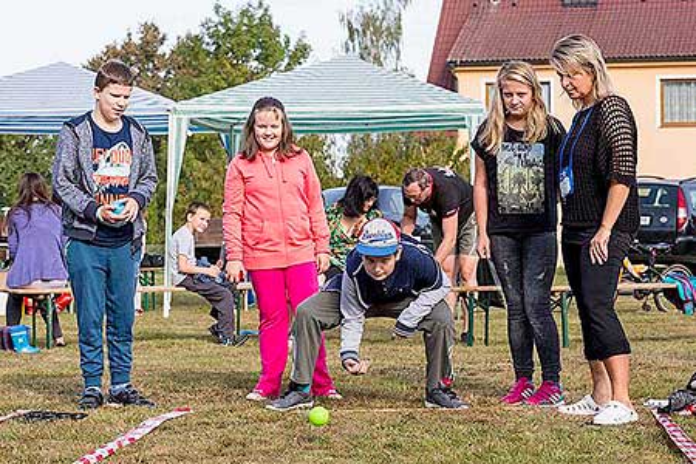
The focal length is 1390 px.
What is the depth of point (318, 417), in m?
6.854
